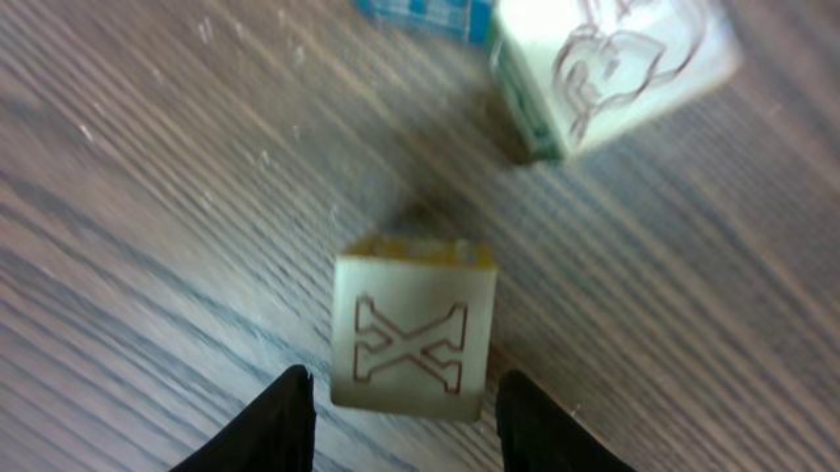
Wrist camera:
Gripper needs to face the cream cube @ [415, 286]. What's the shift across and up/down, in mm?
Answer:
0 mm right and 29 mm up
